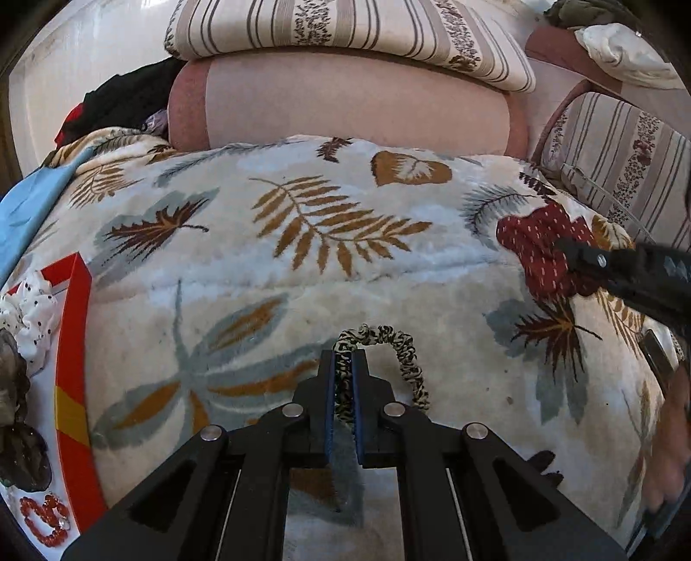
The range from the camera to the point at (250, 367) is 13.2 cm.
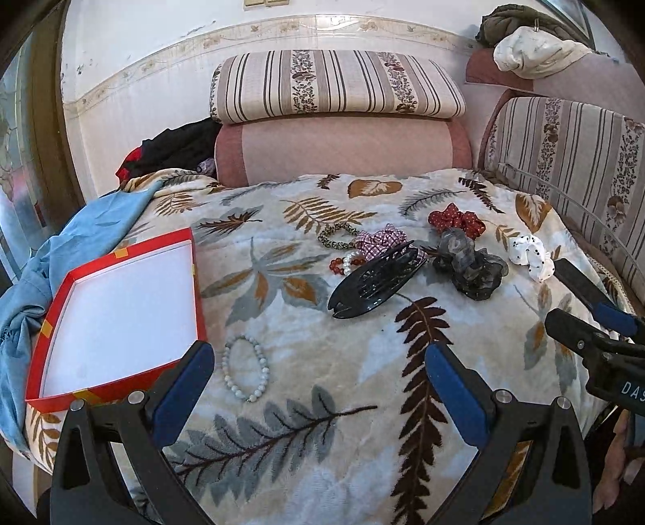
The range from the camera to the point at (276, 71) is 54.5 cm.
